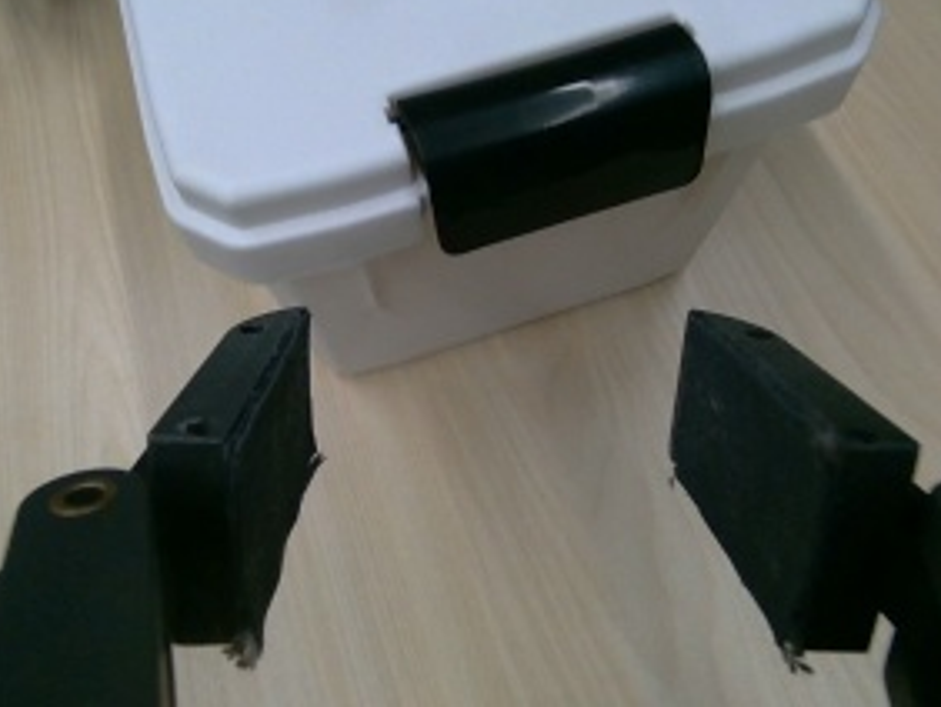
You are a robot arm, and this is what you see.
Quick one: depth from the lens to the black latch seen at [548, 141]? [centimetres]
15.9 cm.
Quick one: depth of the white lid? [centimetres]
17.1 cm.
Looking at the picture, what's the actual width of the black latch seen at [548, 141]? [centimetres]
3.6 cm.
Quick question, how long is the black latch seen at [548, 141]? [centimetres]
6.6 cm.
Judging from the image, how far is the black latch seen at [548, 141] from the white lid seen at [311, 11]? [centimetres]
6.5 cm.
